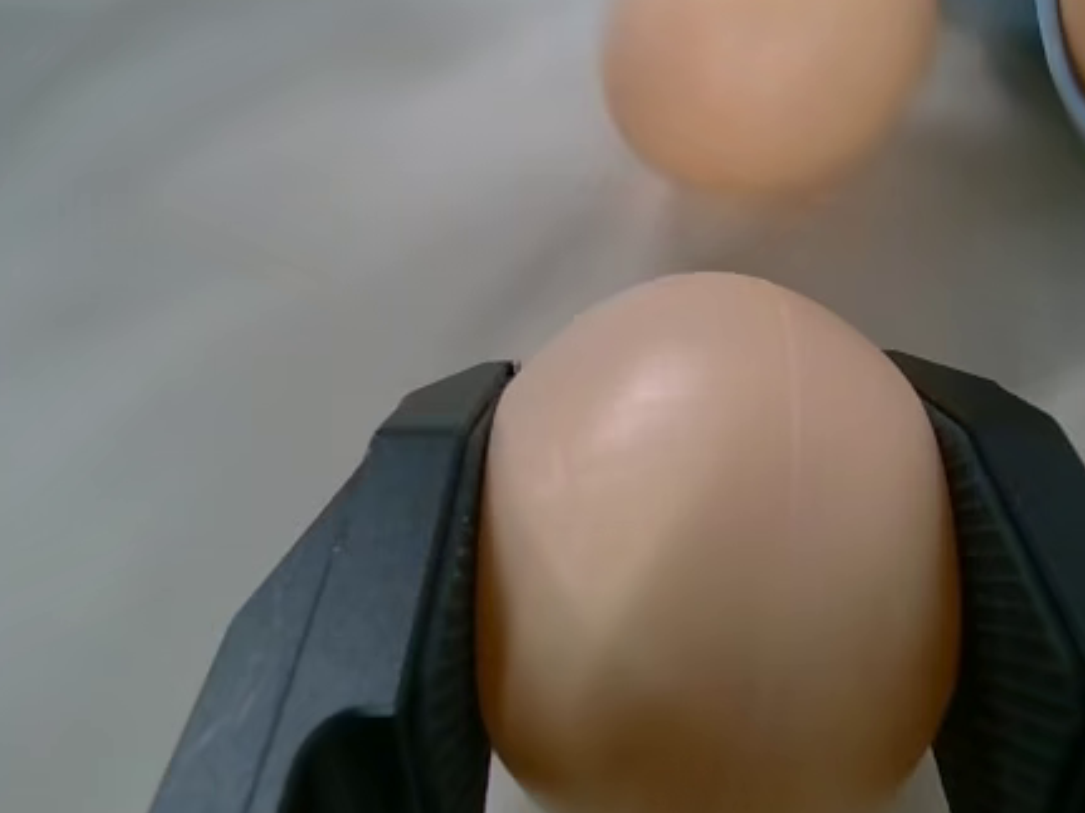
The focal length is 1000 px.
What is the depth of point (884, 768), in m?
0.066
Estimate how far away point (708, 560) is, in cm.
6.4
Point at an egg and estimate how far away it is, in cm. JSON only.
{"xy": [718, 617], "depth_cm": 6.3}
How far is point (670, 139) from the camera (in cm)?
12.5
